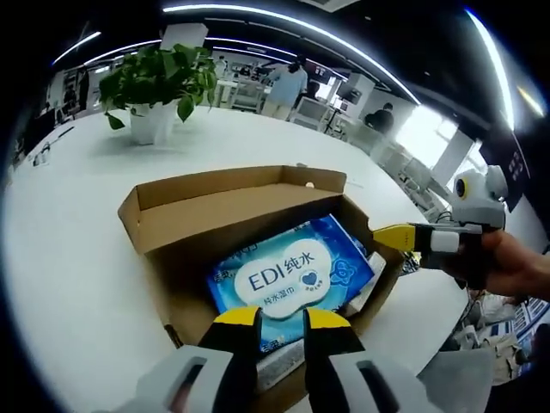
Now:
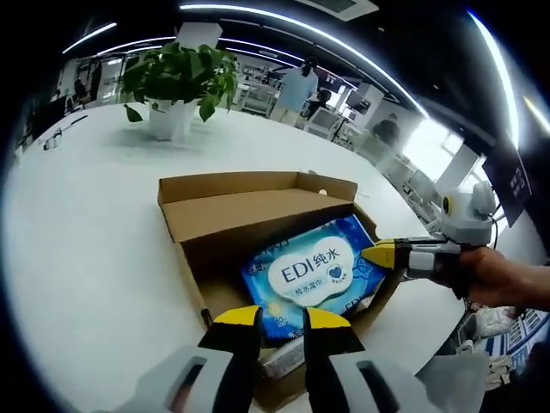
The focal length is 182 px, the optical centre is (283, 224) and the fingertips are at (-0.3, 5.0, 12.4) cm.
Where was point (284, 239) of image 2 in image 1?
[253, 243]
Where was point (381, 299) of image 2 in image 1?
[377, 297]
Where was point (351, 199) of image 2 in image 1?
[339, 190]
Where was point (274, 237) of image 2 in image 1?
[246, 240]
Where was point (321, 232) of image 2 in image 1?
[294, 234]
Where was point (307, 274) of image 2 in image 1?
[277, 281]
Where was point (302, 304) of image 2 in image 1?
[271, 314]
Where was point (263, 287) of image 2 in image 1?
[229, 296]
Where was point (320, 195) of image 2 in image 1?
[307, 188]
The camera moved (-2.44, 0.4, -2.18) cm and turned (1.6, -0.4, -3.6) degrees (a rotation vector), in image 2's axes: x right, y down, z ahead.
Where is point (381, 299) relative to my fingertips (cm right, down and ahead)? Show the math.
Same point in image 1: (377, 297)
Lens distortion: too large to triangulate
Estimated depth ≈ 19.6 cm
Right of the camera ≈ 12.7 cm
Down from the camera ≈ 9.8 cm
From the fingertips = (right, down, depth) − fingertips = (12.7, 9.8, 19.6) − (-0.3, 5.0, 12.4) = (13.0, 4.8, 7.2) cm
Would the fingertips close on that exact spot? no
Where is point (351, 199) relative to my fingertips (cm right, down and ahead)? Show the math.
Same point in image 1: (339, 190)
Lens distortion: small
Corrected for the turn = (339, 190) rotated by (-1.6, 0.4, 3.6) degrees = (342, 199)
Parallax in x = 342 − 351 = -9 px, too small to triangulate
Estimated depth ≈ 32.0 cm
Right of the camera ≈ 12.7 cm
Down from the camera ≈ -4.6 cm
From the fingertips = (right, down, depth) − fingertips = (12.7, -4.6, 32.0) − (-0.3, 5.0, 12.4) = (13.0, -9.6, 19.6) cm
Would the fingertips close on that exact spot? no
